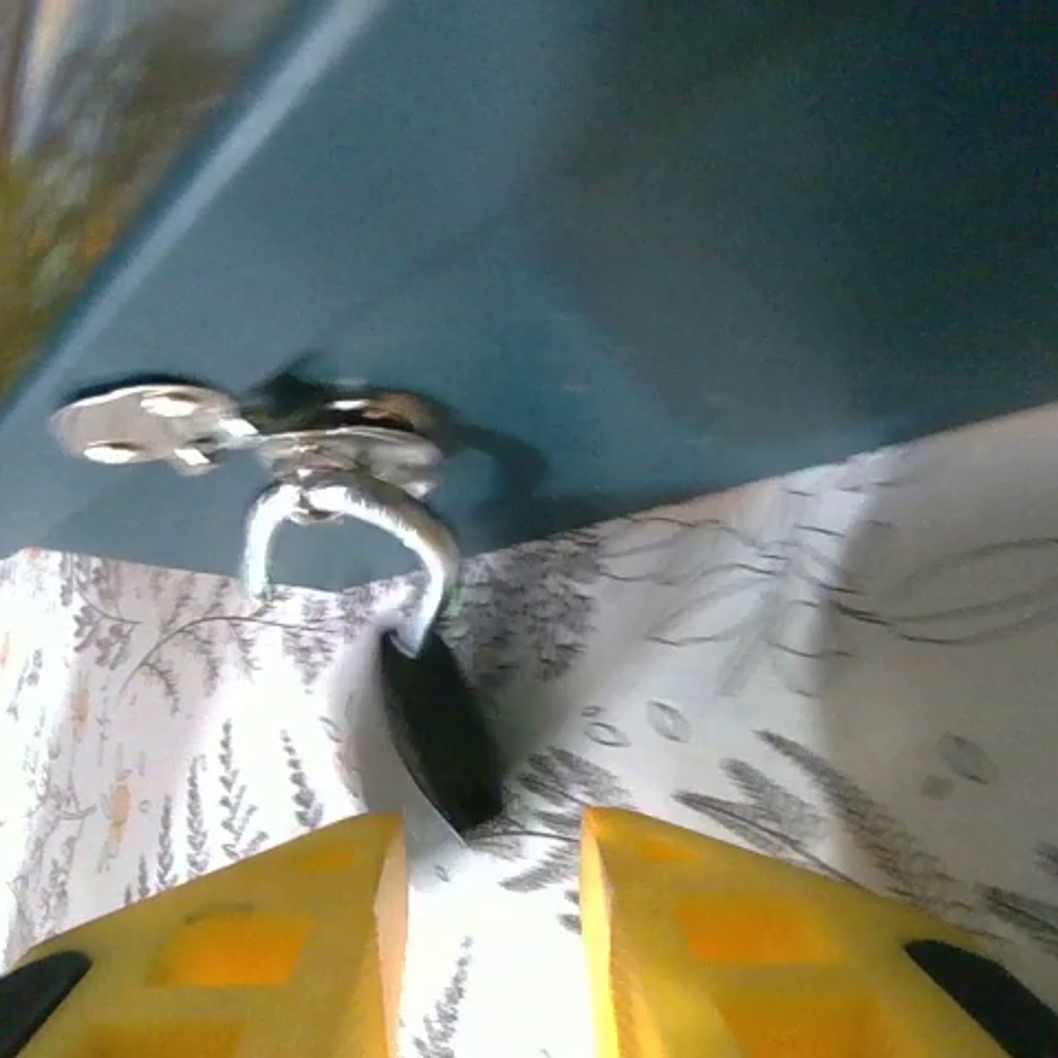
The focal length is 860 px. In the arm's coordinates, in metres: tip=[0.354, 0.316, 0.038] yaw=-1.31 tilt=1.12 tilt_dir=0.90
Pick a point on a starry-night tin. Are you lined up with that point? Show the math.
Starry-night tin: pixel (653, 245)
Spot straight below the gripper: (629, 854)
Gap right in the picture ≈ 0.047 m
Gap up in the picture ≈ 0.039 m
Picture right, in the arm's axes = (cos(yaw), sin(yaw)) = (cos(-1.31), sin(-1.31)) = (0.258, -0.966)
Picture up, in the arm's axes = (-sin(yaw), cos(yaw)) = (0.966, 0.258)
Move = gap right * picture right + gap up * picture up = 0.047 * (0.258, -0.966) + 0.039 * (0.966, 0.258) = (0.050, -0.035) m
New position = tip + move = (0.354, 0.316) + (0.050, -0.035) = (0.404, 0.281) m
Length of the move = sqrt(0.050^2 + (-0.035)^2) = 0.061 m
Lined up (within 0.02 m)? 0.061 >= 0.02, so no
